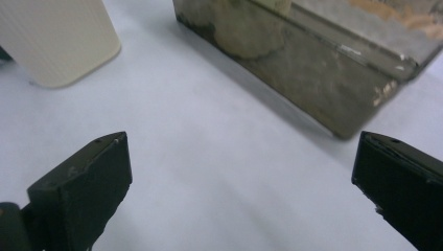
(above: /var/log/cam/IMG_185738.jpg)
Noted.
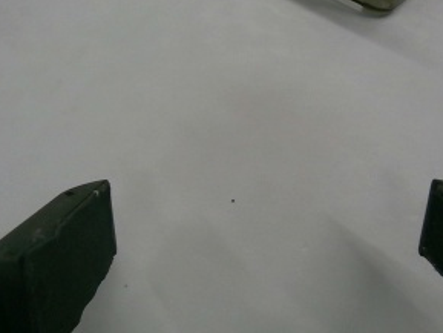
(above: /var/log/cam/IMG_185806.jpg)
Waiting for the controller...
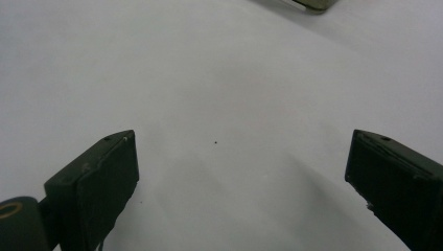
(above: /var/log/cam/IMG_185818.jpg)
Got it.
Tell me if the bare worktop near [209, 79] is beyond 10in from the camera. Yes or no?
No.
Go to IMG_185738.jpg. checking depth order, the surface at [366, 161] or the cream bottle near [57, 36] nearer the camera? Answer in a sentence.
From the camera's viewpoint, the closer of the surface at [366, 161] and the cream bottle near [57, 36] is the surface at [366, 161].
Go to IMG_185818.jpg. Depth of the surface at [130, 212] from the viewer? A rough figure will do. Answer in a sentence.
Measured from the camera, the surface at [130, 212] is 4in away.
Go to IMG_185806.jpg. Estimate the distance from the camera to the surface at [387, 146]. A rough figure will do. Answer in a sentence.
Seen from the camera, the surface at [387, 146] lies at a depth of 5in.
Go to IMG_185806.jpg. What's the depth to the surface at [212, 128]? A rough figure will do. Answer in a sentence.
The depth at the surface at [212, 128] is 6in.
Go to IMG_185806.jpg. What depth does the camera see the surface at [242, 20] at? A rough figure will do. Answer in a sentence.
The estimated depth of the surface at [242, 20] from the camera is 7in.
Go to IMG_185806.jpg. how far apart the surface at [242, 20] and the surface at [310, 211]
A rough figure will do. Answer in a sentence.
The surface at [242, 20] and the surface at [310, 211] are 4in apart.
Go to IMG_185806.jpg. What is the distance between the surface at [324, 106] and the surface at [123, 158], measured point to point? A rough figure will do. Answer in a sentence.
The distance from the surface at [324, 106] to the surface at [123, 158] is 4in.
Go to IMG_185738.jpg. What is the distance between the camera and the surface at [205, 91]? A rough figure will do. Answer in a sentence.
The distance between the camera and the surface at [205, 91] comes out to 9in.
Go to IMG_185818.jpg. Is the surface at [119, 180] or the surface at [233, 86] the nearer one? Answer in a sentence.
Comparing the surface at [119, 180] and the surface at [233, 86], the smaller distance from the camera belongs to the surface at [119, 180].
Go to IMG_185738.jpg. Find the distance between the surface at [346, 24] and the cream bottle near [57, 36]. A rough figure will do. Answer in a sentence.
The vector from the surface at [346, 24] to the cream bottle near [57, 36] has a length of 13in.
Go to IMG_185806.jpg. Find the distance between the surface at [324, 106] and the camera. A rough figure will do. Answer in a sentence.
Looking through the camera, the surface at [324, 106] is about 6in away.
